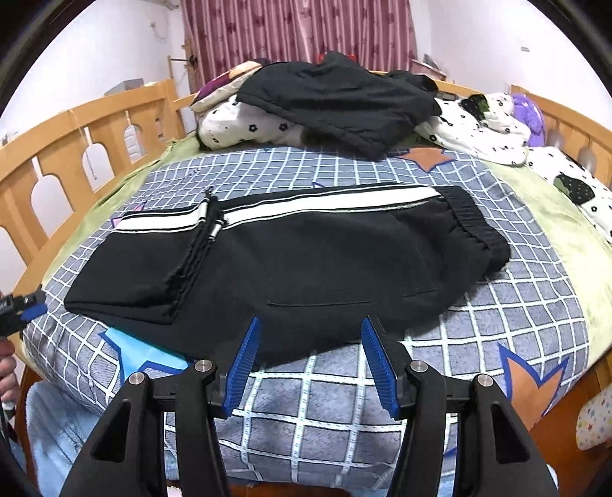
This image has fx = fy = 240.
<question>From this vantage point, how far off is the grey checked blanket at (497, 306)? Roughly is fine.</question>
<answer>Along the camera's viewing axis, the grey checked blanket at (497, 306) is 8in out.</answer>
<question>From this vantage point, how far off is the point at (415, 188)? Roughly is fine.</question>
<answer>Along the camera's viewing axis, the point at (415, 188) is 12in out.</answer>
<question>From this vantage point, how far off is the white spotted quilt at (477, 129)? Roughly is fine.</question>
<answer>Along the camera's viewing axis, the white spotted quilt at (477, 129) is 27in out.</answer>
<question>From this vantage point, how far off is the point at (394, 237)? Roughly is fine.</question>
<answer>Along the camera's viewing axis, the point at (394, 237) is 10in out.</answer>
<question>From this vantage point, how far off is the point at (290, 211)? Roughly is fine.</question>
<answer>Along the camera's viewing axis, the point at (290, 211) is 13in out.</answer>
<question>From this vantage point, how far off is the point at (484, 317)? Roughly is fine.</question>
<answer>Along the camera's viewing axis, the point at (484, 317) is 8in out.</answer>
